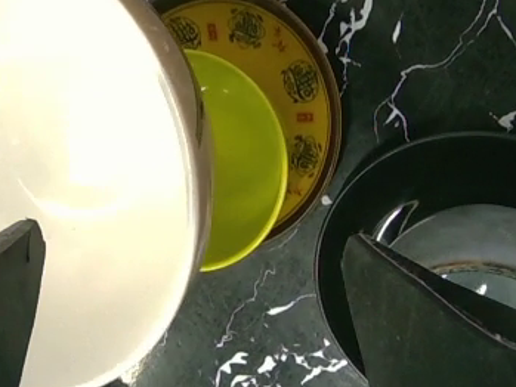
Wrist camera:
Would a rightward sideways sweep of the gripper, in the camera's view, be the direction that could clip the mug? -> yes
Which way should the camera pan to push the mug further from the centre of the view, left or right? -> left
